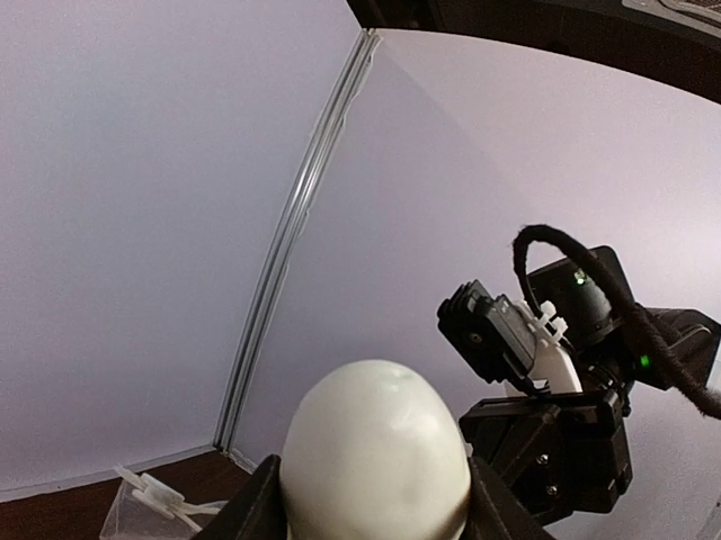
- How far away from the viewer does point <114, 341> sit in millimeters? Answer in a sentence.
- In this image, the depth of point <114, 341> is roughly 441 millimeters.
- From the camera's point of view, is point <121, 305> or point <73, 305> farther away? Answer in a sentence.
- Of point <73, 305> and point <121, 305>, the more remote from the camera is point <121, 305>.
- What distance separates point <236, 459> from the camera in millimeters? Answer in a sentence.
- The estimated depth of point <236, 459> from the camera is 662 millimeters.
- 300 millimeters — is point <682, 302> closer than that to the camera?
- no
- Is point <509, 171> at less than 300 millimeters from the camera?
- no
